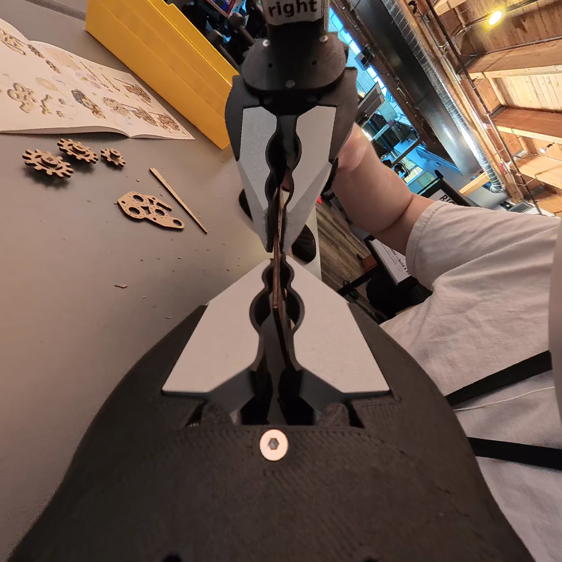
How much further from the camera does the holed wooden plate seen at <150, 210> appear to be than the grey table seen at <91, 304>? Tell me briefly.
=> By about 8.7 cm.
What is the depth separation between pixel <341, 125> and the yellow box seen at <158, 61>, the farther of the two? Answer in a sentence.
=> It's 24.9 cm farther away.
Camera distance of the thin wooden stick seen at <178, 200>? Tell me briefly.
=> 29.3 cm.
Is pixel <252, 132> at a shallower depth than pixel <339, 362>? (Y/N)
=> N
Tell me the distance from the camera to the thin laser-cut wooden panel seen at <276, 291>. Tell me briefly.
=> About 11.3 cm.
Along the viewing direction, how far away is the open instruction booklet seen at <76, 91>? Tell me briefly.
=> Maybe 26.3 cm.
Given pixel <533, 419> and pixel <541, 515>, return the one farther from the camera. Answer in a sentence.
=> The farther one is pixel <533, 419>.
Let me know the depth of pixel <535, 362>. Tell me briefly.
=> Looks like 22.8 cm.
